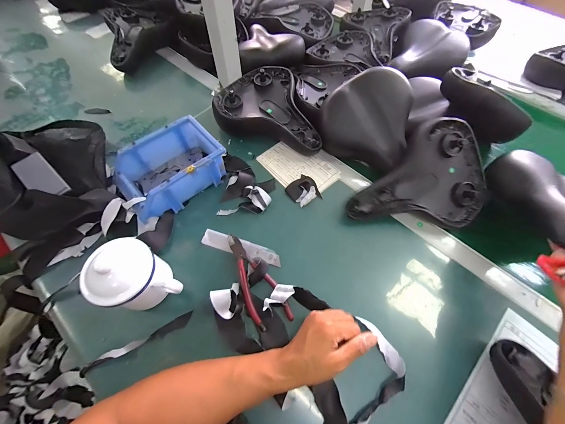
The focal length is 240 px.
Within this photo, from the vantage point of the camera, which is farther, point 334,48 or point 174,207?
point 334,48

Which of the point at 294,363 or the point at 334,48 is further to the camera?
the point at 334,48

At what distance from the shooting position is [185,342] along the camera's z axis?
1.137 feet

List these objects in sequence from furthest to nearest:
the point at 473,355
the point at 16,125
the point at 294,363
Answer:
the point at 16,125
the point at 473,355
the point at 294,363

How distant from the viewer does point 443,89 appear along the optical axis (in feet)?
1.455

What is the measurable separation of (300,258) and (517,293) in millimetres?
356

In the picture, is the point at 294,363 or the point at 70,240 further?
the point at 70,240

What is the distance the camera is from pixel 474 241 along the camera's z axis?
43.6 cm

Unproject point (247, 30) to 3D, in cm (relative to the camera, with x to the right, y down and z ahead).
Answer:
(-10.3, -53.0, 70.0)

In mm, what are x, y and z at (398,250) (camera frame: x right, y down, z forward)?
(207, 69, 426)

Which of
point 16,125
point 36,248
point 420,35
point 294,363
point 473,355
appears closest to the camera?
point 294,363

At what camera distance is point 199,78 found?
64.7 cm

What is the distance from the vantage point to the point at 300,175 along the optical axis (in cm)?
48.2

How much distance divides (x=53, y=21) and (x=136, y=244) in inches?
45.27

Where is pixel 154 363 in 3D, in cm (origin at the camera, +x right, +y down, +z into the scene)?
(-17.7, 21.1, 33.2)

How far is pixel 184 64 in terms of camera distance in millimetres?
664

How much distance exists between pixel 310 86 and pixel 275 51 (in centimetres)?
12.6

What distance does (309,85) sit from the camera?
56.3 centimetres

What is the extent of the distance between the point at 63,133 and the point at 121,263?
40.3 centimetres

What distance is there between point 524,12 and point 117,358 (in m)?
2.356

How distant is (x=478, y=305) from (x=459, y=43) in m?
0.666

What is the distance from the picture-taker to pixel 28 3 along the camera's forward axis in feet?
3.233

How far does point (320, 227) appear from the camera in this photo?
0.439 metres
